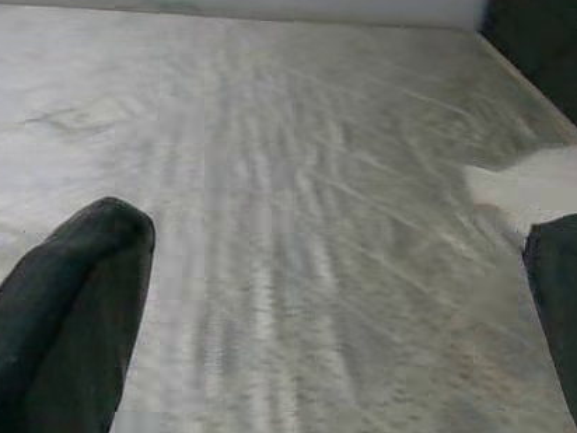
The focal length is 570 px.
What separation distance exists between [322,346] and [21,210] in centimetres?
40.4

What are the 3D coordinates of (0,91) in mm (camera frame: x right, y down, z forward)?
(-470, -205, 934)

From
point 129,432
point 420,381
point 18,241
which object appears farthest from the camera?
point 18,241

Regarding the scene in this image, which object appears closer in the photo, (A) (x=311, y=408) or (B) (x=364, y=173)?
(A) (x=311, y=408)

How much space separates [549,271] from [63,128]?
2.828 feet

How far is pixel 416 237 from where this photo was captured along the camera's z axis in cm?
72.0

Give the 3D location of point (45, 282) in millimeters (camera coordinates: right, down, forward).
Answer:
(-29, 8, 69)

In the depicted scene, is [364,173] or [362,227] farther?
[364,173]

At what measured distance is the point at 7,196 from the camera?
716 millimetres

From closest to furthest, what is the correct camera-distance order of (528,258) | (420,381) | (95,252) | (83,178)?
(95,252) < (528,258) < (420,381) < (83,178)

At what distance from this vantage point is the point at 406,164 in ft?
2.81

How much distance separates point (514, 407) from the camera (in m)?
0.53

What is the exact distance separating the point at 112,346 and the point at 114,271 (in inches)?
0.48

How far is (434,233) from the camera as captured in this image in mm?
731

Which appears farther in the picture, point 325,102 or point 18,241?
point 325,102

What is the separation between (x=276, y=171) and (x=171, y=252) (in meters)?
0.22

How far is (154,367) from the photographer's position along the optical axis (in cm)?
53.1

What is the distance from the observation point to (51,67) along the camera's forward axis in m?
1.02

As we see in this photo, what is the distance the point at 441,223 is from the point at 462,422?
298mm

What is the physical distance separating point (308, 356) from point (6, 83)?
0.73m

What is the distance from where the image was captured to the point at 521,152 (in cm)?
91.8

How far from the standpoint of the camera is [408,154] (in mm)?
879

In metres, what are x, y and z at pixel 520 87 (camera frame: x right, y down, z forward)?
(0.465, -0.257, 1.123)
